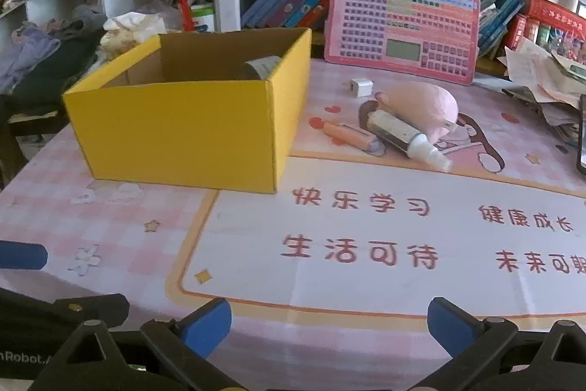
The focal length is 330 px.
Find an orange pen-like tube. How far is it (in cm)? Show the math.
Position in the image: (349, 135)
Edges: (323, 123), (385, 150)
Size in the image = sqrt((385 - 323)**2 + (150 - 123)**2) = 68 px
Physical size ~ 8.5 cm
Depth = focal length * physical size / size in the image = 330 * 8.5 / 68 = 41.2 cm
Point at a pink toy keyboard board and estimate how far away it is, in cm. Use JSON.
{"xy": [404, 30], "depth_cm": 56.5}
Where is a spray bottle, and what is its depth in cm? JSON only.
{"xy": [408, 136], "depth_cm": 36.0}
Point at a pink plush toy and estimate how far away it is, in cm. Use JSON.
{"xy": [421, 106], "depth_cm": 36.4}
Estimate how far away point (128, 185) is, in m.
0.317
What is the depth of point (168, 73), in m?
0.425
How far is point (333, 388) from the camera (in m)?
0.198
